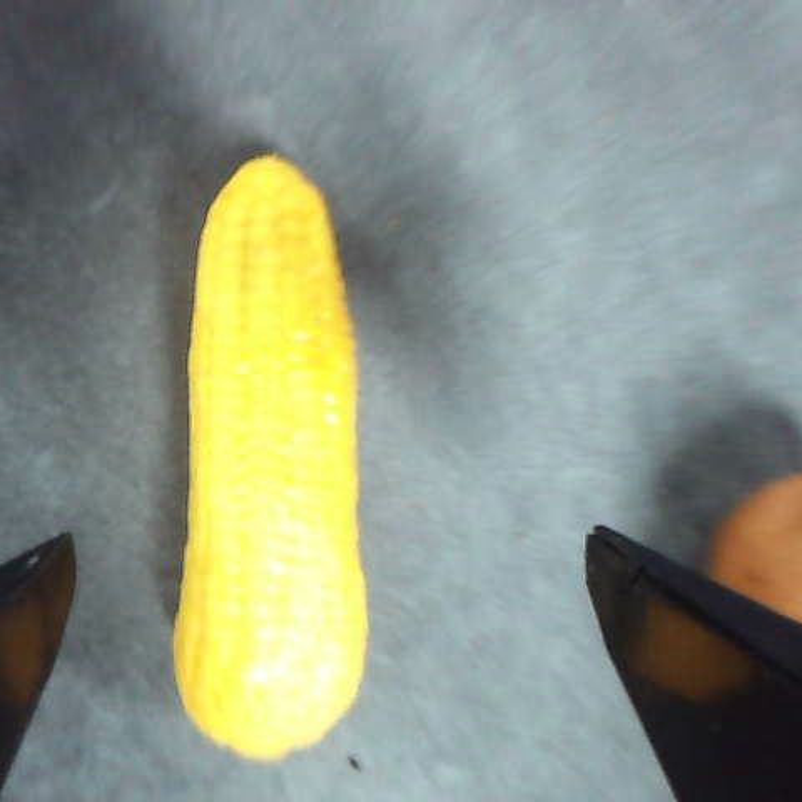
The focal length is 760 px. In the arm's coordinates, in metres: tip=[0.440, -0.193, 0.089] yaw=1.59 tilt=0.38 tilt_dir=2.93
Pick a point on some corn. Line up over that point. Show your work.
Corn: pixel (271, 460)
Where the gripper would land: (318, 523)
Offset right in the picture ≈ -0.011 m
Offset up in the picture ≈ 0.014 m
Picture right, in the arm's axes = (cos(yaw), sin(yaw)) = (cos(1.59), sin(1.59)) = (-0.019, 1.000)
Picture up, in the arm's axes = (-sin(yaw), cos(yaw)) = (-1.000, -0.019)
Move = offset right * picture right + offset up * picture up = -0.011 * (-0.019, 1.000) + 0.014 * (-1.000, -0.019) = (-0.014, -0.011) m
Goal = tip + move = (0.440, -0.193) + (-0.014, -0.011) = (0.426, -0.204) m
Length of the move = sqrt((-0.014)^2 + (-0.011)^2) = 0.018 m
Lined up before the move (within 0.02 m)? 0.018 < 0.02, so yes
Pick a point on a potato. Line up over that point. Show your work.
Potato: pixel (796, 542)
Where the gripper would land: (318, 523)
Offset right in the picture ≈ 0.112 m
Offset up in the picture ≈ -0.007 m
Picture right, in the arm's axes = (cos(yaw), sin(yaw)) = (cos(1.59), sin(1.59)) = (-0.019, 1.000)
Picture up, in the arm's axes = (-sin(yaw), cos(yaw)) = (-1.000, -0.019)
Move = offset right * picture right + offset up * picture up = 0.112 * (-0.019, 1.000) + (-0.007) * (-1.000, -0.019) = (0.005, 0.112) m
Goal = tip + move = (0.440, -0.193) + (0.005, 0.112) = (0.445, -0.081) m
Length of the move = sqrt(0.005^2 + 0.112^2) = 0.112 m
Lined up before the move (within 0.02 m)? 0.112 >= 0.02, so no
